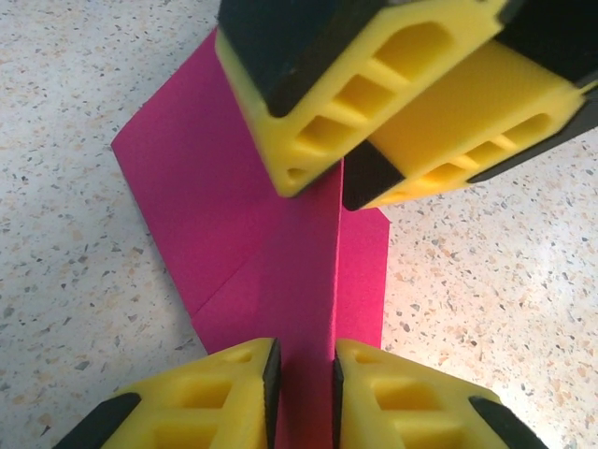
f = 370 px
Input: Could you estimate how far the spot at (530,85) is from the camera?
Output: It's 7.2 centimetres away.
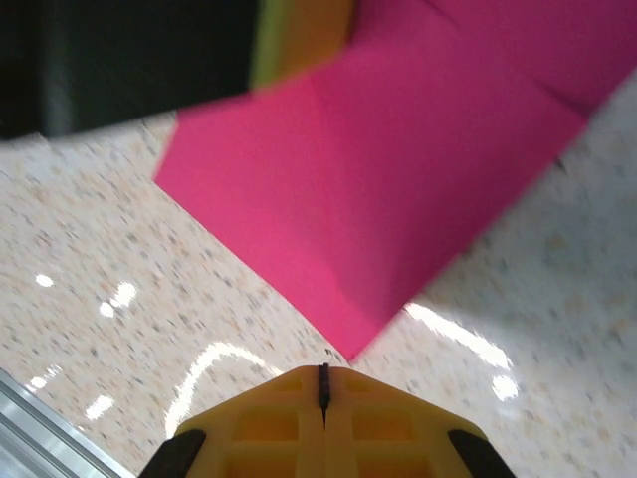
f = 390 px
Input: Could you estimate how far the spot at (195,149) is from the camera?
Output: It's 13.0 centimetres away.
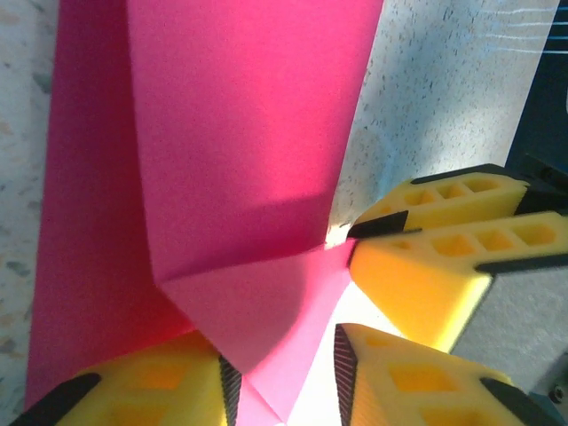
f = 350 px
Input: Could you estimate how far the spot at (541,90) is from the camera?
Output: It's 48.7 centimetres away.
